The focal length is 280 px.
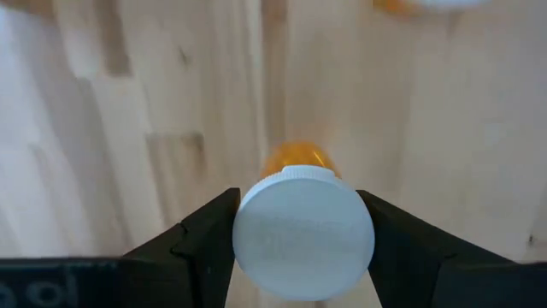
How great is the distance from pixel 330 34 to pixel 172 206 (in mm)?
164

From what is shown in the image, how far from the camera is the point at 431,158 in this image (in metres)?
0.17

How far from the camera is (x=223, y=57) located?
17.0 cm

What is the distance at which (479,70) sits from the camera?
0.508 ft

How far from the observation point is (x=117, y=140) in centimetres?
19.8

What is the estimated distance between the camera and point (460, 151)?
0.562 ft

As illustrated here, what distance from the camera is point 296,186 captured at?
81 mm

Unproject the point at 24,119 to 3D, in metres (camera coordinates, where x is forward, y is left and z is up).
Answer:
(0.201, 0.184, 0.027)

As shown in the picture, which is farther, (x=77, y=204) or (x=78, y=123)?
(x=77, y=204)

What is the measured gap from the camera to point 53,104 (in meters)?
0.19

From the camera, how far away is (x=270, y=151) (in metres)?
0.19

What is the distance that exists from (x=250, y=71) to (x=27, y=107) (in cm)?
16.6

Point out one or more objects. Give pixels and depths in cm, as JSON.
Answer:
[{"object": "white cap", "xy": [304, 244], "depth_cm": 8.3}]

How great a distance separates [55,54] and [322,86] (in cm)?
17.7

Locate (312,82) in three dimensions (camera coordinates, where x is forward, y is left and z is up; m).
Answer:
(0.168, -0.023, 0.045)

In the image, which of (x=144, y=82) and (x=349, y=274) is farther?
(x=144, y=82)

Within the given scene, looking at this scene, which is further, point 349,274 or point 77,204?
point 77,204
